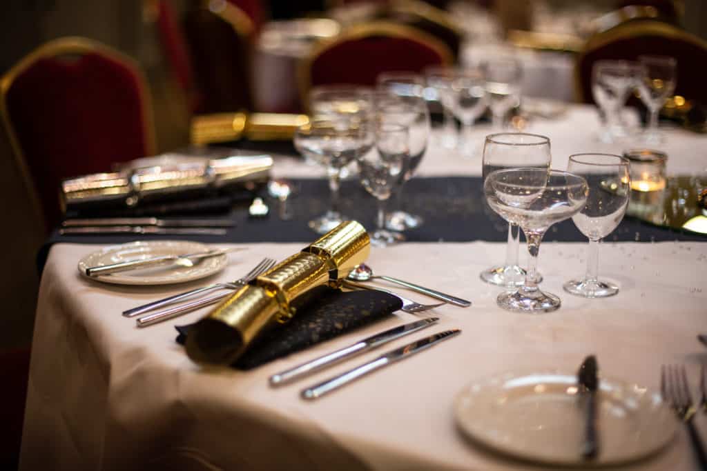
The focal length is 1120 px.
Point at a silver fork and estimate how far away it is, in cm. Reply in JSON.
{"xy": [199, 290], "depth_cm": 110.7}
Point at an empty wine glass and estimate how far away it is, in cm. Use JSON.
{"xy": [506, 159], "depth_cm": 112.1}
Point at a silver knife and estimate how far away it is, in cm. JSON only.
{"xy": [148, 222], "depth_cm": 133.5}
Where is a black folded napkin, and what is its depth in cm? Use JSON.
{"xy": [315, 322], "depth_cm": 102.2}
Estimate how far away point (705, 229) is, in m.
1.278
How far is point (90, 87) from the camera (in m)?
1.848
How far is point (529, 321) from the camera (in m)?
1.056
